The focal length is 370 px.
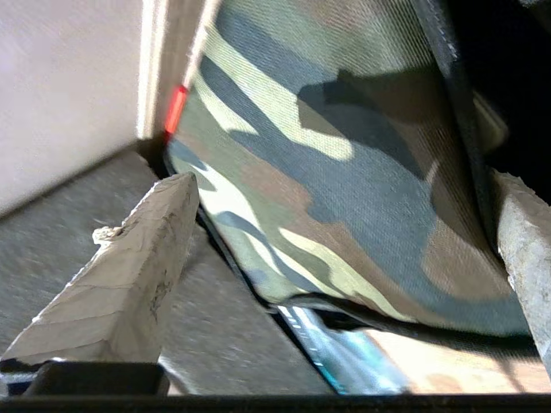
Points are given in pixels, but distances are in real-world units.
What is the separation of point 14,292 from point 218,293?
336mm

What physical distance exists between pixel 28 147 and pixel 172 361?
0.43 m

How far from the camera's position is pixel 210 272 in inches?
30.08

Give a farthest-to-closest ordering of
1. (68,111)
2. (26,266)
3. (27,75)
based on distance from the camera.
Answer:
(26,266) > (68,111) > (27,75)

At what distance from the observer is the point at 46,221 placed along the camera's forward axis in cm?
66.9

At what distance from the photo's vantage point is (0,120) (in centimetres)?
44.9

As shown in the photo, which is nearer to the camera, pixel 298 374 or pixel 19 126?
pixel 19 126

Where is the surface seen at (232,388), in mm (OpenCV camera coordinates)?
(-83, 355, 721)

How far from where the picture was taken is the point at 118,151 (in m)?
0.76

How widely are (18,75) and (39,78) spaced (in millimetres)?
26

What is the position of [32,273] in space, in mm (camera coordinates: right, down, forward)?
(-401, 112, 642)

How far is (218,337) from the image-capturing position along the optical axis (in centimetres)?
73.6

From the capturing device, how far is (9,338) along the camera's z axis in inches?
23.97

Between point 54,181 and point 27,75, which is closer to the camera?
point 27,75

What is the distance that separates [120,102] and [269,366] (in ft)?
1.86

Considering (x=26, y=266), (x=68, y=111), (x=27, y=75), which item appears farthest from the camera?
(x=26, y=266)

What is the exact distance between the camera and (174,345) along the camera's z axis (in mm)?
703

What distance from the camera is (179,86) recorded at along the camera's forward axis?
0.62 m

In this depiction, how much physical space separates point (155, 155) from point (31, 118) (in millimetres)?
332

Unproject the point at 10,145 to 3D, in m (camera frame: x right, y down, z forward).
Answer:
(-0.342, -0.079, 0.505)

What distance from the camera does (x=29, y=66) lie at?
40.1 cm

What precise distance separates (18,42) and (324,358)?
0.67m

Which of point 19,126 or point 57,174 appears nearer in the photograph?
point 19,126
